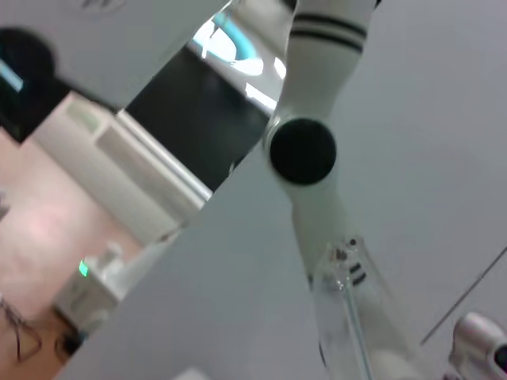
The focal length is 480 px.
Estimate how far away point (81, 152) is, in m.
3.905
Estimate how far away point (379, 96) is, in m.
0.740
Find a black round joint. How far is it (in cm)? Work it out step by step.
Location: (301, 151)
Endpoints: (269, 151), (336, 151)
Apparent size = 336 - 269 = 67 px
Physical size: about 5.2 cm
Depth = focal length * physical size / apparent size = 480 * 5.2 / 67 = 37.3 cm
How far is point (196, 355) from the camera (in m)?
0.740
